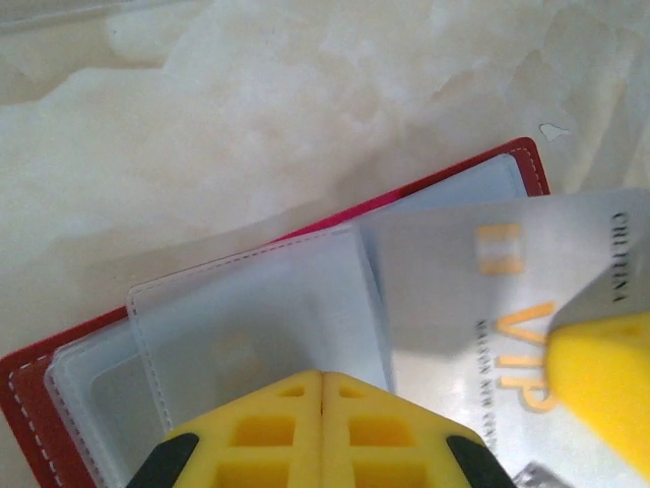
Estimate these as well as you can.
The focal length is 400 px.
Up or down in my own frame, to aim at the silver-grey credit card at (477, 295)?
up
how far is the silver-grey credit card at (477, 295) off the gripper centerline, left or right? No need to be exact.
right 0.03 m
